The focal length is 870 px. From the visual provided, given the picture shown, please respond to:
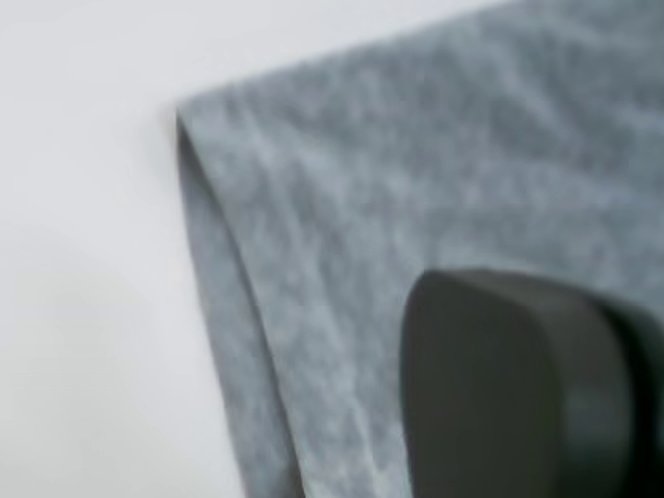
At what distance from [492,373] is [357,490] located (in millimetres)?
159

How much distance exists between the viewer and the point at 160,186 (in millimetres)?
272

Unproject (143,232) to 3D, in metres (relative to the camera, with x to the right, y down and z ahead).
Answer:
(-0.059, -0.005, 0.268)

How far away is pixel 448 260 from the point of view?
252 mm

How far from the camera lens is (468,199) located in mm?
257

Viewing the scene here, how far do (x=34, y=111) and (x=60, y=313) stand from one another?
71 mm

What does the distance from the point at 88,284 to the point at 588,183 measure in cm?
14.3

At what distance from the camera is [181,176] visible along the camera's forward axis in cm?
27.2

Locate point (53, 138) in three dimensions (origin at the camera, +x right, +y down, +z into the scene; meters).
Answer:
(-0.092, -0.037, 0.283)

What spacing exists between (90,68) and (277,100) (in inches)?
2.59

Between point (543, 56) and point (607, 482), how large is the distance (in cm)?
20.5

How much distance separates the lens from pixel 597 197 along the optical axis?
25.2 centimetres

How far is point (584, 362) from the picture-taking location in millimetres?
76

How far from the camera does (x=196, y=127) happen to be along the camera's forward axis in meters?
0.28

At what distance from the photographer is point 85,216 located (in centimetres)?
27.3

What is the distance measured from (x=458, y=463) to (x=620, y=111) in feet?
0.60

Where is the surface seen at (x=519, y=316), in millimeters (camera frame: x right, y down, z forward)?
(16, 6, 82)

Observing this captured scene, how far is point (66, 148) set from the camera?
0.28 metres
